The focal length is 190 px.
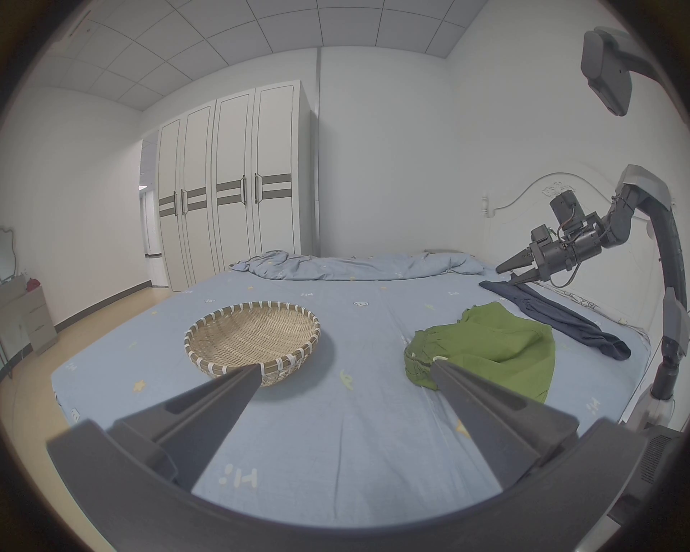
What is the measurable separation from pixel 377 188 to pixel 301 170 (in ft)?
2.57

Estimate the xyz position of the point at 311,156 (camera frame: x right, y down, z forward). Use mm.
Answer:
(-338, -1193, 1657)

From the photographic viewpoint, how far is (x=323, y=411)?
25.3 cm

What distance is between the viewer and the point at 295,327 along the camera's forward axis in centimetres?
45.1

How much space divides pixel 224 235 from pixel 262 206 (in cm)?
43.2

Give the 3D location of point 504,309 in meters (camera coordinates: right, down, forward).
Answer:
(0.518, 0.111, 0.490)

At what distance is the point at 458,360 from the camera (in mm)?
277

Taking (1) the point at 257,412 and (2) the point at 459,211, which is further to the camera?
(2) the point at 459,211

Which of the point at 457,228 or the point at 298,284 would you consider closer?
the point at 298,284

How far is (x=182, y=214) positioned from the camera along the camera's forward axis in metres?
1.33

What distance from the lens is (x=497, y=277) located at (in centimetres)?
92.3

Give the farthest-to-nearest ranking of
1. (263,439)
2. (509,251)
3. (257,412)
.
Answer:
(509,251) > (257,412) > (263,439)

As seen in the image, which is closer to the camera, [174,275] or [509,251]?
[509,251]

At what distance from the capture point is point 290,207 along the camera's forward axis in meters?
1.35

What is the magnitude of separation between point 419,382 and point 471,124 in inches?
85.78

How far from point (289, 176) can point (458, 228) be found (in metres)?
1.81

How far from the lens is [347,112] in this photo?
1.54m

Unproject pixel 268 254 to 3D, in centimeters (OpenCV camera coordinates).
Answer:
(-49.3, -13.6, 114.6)

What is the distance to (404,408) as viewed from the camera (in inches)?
9.97

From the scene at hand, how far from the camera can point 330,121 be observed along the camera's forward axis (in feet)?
5.15

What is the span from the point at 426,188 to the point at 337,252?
1170mm

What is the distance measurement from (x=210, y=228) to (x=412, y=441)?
6.075ft

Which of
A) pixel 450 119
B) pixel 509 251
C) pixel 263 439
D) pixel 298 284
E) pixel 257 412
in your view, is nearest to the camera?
pixel 263 439
